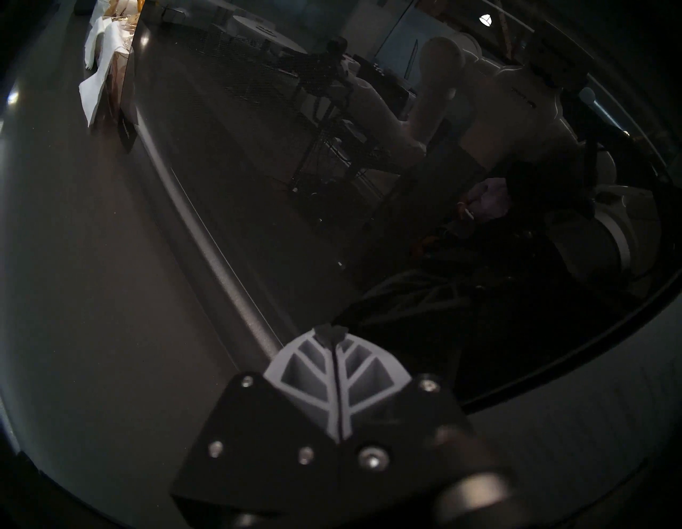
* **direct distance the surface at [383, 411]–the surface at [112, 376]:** 8.0 in
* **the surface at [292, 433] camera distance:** 2.2 in
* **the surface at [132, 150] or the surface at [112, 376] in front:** The surface at [112, 376]
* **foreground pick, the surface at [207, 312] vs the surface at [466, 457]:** The surface at [466, 457]
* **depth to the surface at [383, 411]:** 2.6 in
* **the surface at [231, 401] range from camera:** 2.6 in
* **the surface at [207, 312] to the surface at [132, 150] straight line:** 9.5 in
